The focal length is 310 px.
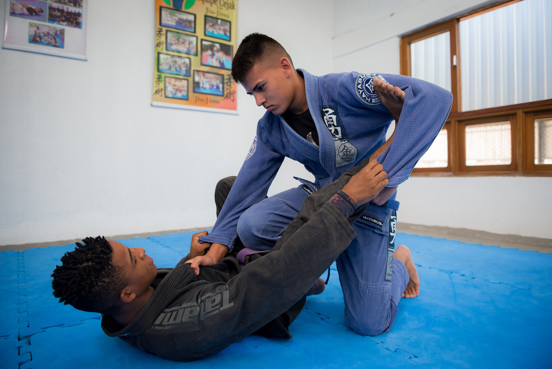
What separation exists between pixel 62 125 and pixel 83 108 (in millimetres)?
271

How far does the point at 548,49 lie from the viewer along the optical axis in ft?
10.0

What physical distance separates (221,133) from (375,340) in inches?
136

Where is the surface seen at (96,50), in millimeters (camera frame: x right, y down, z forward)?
(-1984, -1481, 3455)

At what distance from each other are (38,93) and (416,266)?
12.7ft

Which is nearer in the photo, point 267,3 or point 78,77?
point 78,77

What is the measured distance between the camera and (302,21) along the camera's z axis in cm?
492

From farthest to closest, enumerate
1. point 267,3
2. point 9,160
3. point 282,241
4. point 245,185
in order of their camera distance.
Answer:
1. point 267,3
2. point 9,160
3. point 245,185
4. point 282,241

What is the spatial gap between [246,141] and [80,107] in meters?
1.99

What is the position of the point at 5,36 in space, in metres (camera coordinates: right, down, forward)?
(-2.64, -1.44, 3.05)

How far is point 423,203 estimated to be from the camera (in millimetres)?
3951

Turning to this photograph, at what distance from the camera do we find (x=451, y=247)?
116 inches

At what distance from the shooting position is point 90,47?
3.42m

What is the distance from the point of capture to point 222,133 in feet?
13.8

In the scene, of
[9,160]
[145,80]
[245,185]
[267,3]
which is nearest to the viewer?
[245,185]

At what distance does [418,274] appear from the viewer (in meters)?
2.11

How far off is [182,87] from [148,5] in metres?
1.00

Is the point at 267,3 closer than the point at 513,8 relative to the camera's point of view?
No

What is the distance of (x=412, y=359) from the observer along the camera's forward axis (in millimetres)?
1055

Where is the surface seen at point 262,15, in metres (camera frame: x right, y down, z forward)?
(-0.20, -2.46, 4.54)

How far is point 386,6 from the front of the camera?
432 centimetres

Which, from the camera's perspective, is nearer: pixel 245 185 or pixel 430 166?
pixel 245 185

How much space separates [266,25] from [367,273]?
14.1ft
